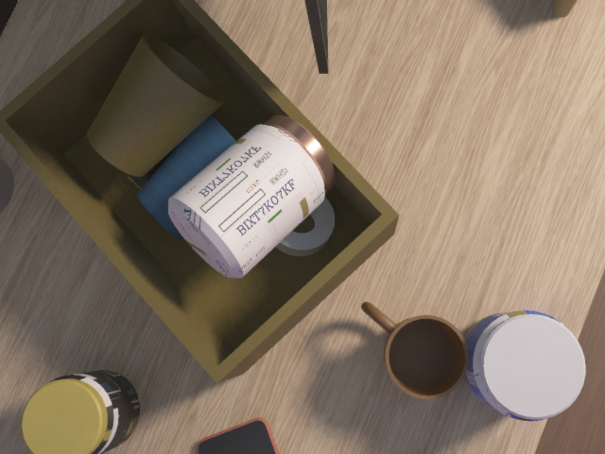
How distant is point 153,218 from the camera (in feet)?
2.328

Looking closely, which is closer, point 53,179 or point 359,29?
point 53,179

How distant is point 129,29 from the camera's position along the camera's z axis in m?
0.637

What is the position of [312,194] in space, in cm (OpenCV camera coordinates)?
(0.8, -2.7, 57.2)

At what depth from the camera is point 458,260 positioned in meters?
0.678

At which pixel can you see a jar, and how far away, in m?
(252,195), 0.544 m

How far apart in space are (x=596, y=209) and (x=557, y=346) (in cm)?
18.8

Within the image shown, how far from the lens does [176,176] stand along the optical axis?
635 mm

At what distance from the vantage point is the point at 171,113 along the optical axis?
601 millimetres

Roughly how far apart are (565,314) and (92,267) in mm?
467

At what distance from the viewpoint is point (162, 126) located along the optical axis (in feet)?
1.993

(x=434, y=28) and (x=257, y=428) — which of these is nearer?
(x=257, y=428)

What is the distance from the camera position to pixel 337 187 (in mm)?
694

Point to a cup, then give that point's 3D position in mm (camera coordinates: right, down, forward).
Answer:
(152, 107), at (-126, -101, 597)

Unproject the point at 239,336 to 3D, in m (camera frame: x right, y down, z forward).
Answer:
(-0.061, 0.106, 0.684)

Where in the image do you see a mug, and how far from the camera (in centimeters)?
(423, 354), 66.4 centimeters

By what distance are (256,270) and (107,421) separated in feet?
0.635

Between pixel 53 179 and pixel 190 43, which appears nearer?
pixel 53 179

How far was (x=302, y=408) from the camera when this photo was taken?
2.204 ft

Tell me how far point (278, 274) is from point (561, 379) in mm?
280
